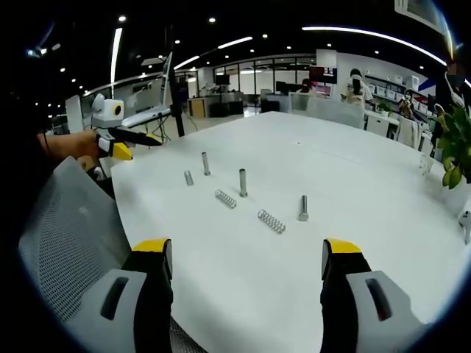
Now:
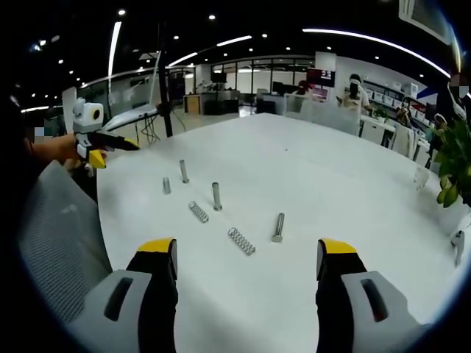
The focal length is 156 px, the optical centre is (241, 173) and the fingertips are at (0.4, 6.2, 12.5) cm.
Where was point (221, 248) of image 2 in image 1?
[250, 229]
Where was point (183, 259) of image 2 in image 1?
[209, 245]
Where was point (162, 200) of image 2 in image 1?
[185, 192]
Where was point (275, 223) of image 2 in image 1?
[300, 204]
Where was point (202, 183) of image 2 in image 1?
[225, 174]
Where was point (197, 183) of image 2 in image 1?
[219, 174]
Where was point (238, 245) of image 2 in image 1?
[268, 225]
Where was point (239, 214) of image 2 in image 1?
[265, 198]
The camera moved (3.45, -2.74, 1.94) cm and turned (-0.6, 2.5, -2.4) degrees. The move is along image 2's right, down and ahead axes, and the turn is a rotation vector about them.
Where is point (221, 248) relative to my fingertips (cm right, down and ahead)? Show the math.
Same point in image 1: (250, 229)
Lens distortion: too large to triangulate
Estimated depth ≈ 21.8 cm
Right of the camera ≈ -3.2 cm
Down from the camera ≈ 11.5 cm
From the fingertips = (right, down, depth) − fingertips = (-3.2, 11.5, 21.8) − (0.4, 6.2, 12.5) = (-3.6, 5.3, 9.3) cm
Between the fingers? no
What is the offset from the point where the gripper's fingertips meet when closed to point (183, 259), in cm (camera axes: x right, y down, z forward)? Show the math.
Same point in image 1: (209, 245)
Lens distortion: too large to triangulate
Estimated depth ≈ 19.4 cm
Right of the camera ≈ -8.6 cm
Down from the camera ≈ 12.9 cm
From the fingertips = (right, down, depth) − fingertips = (-8.6, 12.9, 19.4) − (0.4, 6.2, 12.5) = (-9.0, 6.7, 6.9) cm
Between the fingers? no
